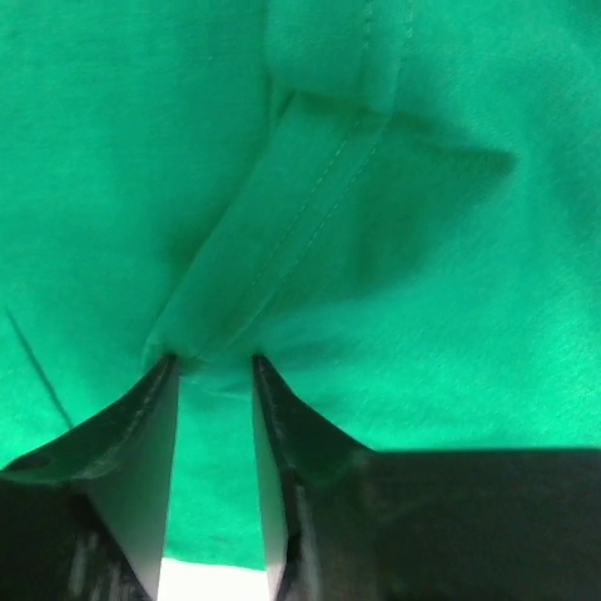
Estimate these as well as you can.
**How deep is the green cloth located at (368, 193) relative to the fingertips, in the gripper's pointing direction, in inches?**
0.6in

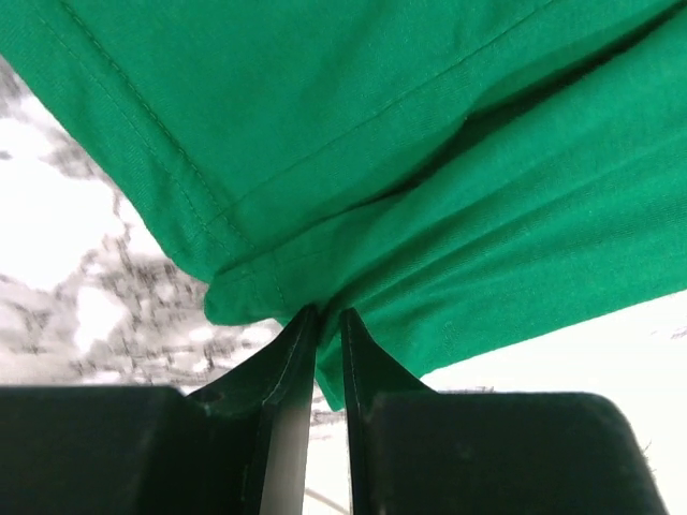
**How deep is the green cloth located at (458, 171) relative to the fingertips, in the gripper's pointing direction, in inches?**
0.4in

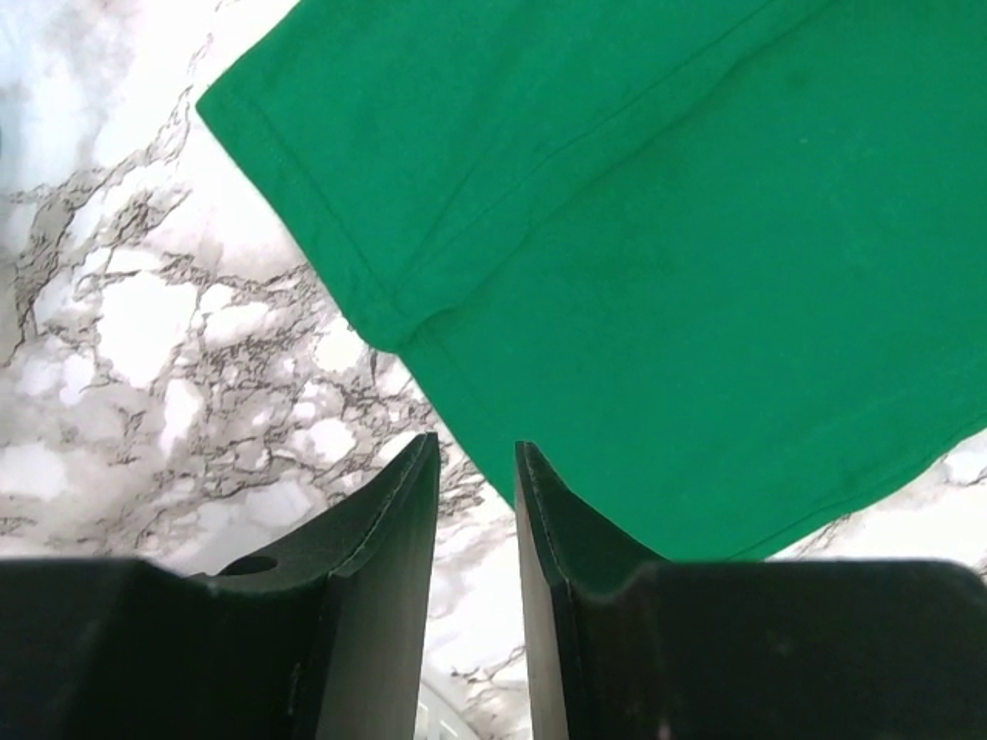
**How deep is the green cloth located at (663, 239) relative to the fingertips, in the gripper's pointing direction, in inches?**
4.9in

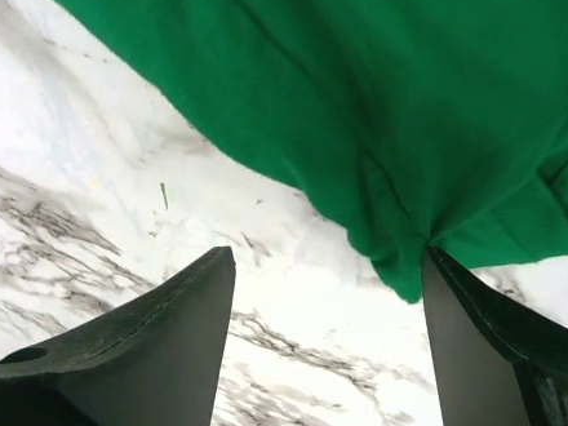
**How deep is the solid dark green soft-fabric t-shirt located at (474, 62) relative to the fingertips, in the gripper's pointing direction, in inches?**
1.3in

